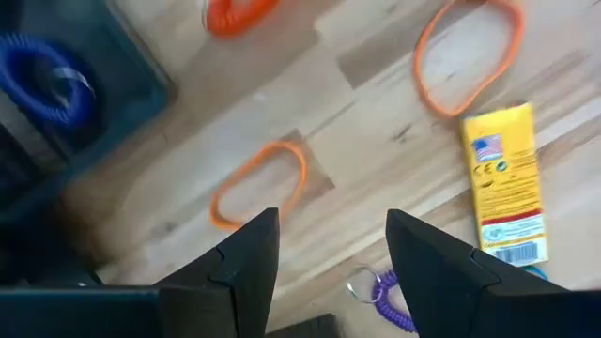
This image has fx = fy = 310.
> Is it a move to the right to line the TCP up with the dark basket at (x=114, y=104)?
No
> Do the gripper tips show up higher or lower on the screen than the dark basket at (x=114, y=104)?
Lower
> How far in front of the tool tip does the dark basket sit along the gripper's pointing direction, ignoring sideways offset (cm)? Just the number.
9
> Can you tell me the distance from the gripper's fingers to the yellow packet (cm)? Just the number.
12
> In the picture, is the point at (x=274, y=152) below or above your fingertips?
Above
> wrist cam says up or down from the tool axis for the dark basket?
up
